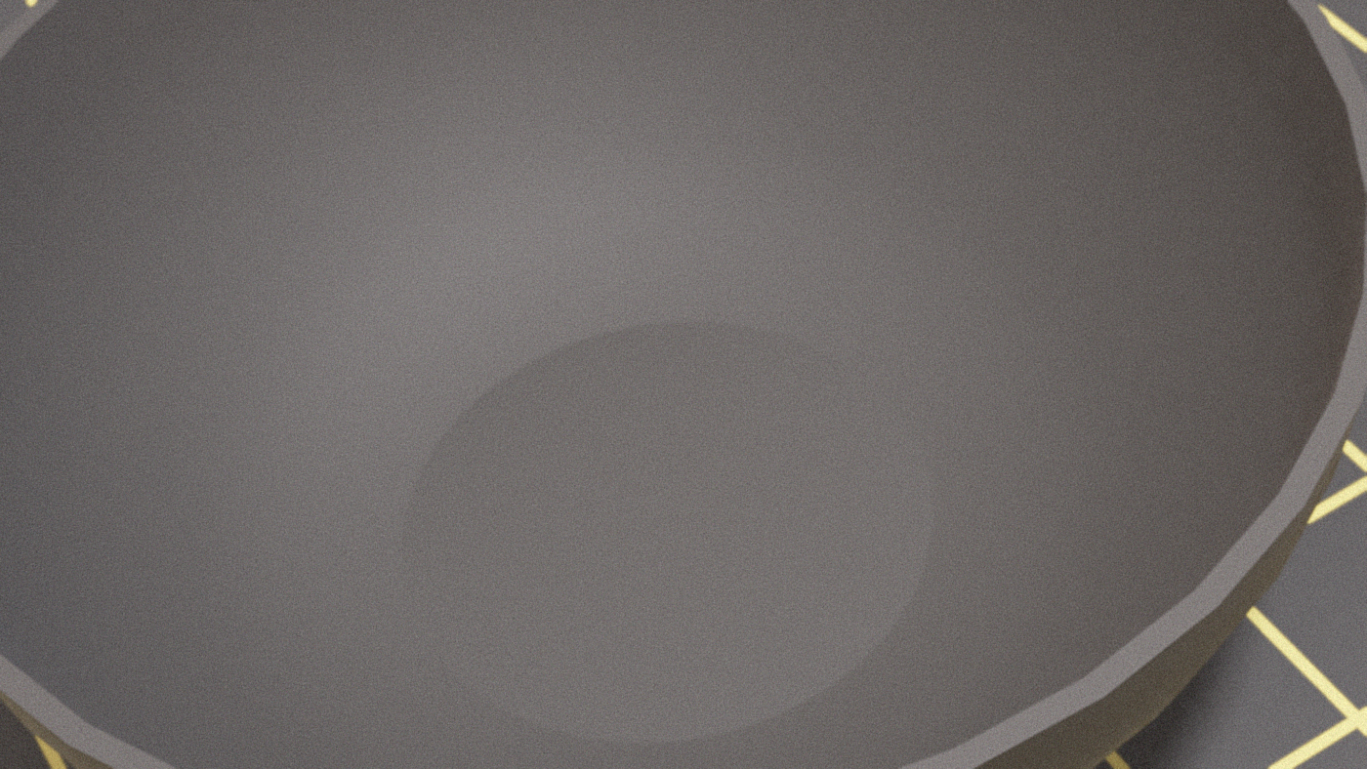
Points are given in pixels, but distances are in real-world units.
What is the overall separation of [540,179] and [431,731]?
9.6cm

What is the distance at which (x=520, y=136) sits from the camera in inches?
15.38

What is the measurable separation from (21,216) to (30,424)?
0.030 meters

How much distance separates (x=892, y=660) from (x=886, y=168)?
0.271ft

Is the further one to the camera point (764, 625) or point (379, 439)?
point (379, 439)

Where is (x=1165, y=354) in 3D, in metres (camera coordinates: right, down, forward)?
(0.065, -0.004, 0.343)

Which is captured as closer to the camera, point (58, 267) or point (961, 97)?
point (58, 267)

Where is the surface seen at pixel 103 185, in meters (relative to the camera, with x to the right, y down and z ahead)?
(-0.082, -0.028, 0.360)

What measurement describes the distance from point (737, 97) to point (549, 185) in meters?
0.032

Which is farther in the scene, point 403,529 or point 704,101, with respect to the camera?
point 704,101

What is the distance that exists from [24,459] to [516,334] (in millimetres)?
80

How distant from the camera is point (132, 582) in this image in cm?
33.6

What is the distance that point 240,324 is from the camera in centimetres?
37.1

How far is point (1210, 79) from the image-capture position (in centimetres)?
34.2

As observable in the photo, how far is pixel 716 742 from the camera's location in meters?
0.331

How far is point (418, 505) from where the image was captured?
364mm

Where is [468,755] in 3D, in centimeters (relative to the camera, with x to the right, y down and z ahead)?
(-2.8, 4.8, 33.2)

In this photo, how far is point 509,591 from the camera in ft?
1.155

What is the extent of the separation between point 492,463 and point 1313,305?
0.120m

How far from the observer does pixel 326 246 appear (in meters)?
0.381

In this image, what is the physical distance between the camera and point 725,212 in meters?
0.389
